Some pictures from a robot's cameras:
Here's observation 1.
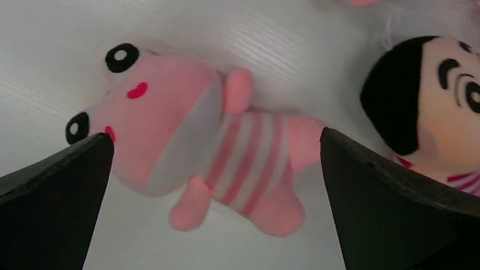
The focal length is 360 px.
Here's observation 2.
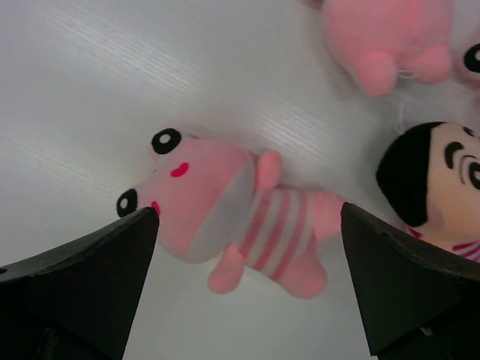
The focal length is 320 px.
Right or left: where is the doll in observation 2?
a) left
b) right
b
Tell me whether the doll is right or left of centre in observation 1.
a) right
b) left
a
